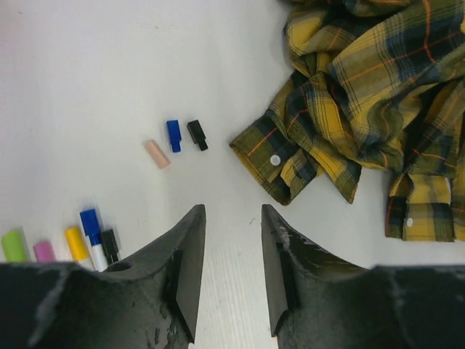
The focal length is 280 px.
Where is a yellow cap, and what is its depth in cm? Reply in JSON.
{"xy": [78, 249], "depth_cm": 25.0}
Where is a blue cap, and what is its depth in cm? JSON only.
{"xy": [89, 219], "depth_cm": 25.7}
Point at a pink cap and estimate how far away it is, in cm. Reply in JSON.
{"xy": [44, 254], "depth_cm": 24.2}
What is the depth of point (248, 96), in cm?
34.9
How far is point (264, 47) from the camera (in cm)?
37.1
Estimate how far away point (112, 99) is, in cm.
29.4
